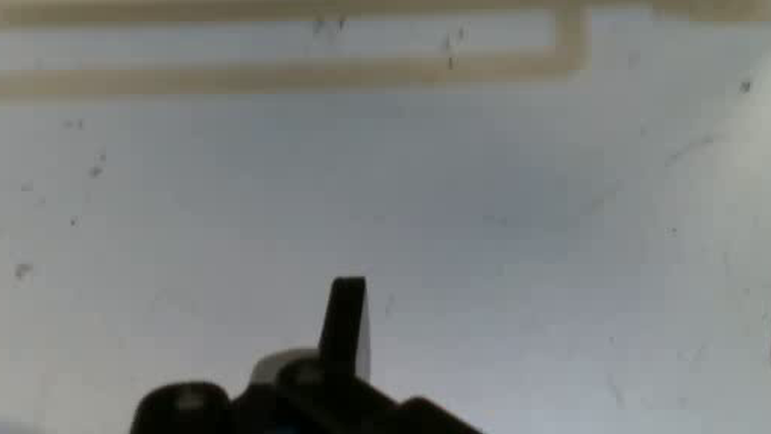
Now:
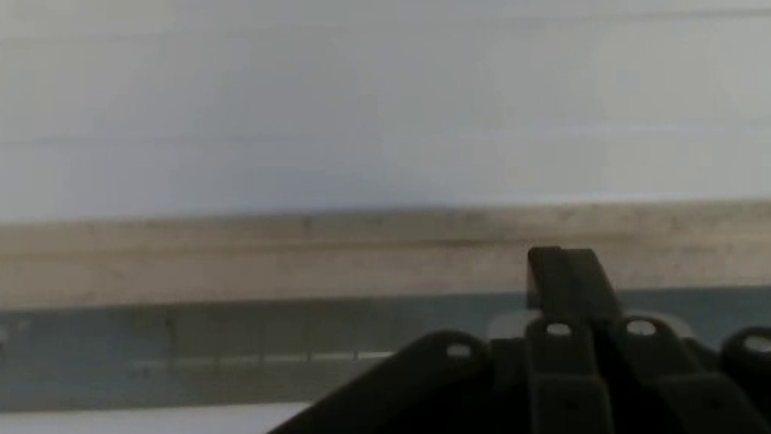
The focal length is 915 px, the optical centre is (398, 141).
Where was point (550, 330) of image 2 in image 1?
on the gripper
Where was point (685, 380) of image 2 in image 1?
on the gripper
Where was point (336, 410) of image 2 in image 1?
on the gripper
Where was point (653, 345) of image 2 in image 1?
on the gripper
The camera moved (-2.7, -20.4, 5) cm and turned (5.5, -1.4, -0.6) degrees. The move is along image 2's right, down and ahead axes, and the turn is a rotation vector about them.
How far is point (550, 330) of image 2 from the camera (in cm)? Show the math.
In image 1: it moves with the camera, so can't triangulate
Depth ≈ 13.6 cm
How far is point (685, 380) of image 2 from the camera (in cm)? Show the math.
In image 1: it moves with the camera, so can't triangulate
Depth ≈ 11.6 cm
